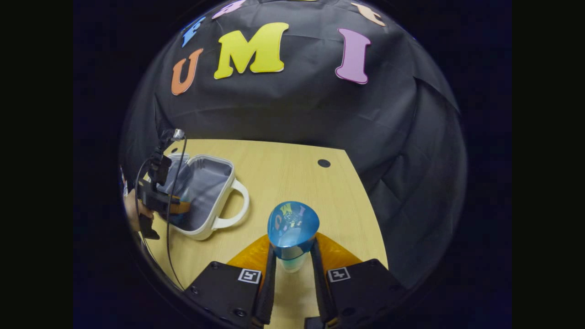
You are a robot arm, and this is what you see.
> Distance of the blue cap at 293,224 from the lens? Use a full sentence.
The blue cap at 293,224 appears at a camera distance of 0.101 meters.
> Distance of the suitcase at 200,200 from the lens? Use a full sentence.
The suitcase at 200,200 appears at a camera distance of 0.387 meters.
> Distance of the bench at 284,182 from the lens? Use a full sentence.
The bench at 284,182 appears at a camera distance of 0.513 meters.
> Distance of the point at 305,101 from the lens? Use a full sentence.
The point at 305,101 appears at a camera distance of 0.579 meters.
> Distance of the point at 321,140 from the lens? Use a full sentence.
The point at 321,140 appears at a camera distance of 0.726 meters.
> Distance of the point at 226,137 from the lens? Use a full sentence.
The point at 226,137 appears at a camera distance of 0.707 meters.
